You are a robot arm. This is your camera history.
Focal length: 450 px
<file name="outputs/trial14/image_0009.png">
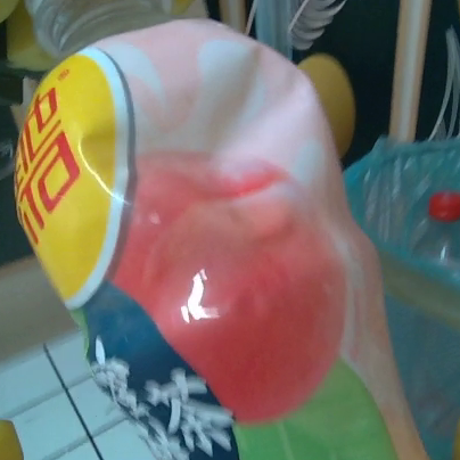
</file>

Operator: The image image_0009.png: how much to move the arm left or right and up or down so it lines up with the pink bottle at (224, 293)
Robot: Adjust 0.2 centimetres left and 4.0 centimetres up.
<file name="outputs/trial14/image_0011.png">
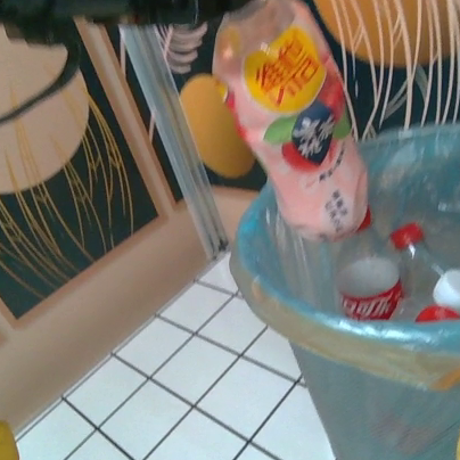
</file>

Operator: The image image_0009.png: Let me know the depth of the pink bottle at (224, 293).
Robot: It's about 6.6 centimetres away.
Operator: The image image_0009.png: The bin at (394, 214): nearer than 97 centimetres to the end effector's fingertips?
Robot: yes
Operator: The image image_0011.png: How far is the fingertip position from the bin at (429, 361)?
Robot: The fingertips are 17.1 centimetres from the bin at (429, 361).
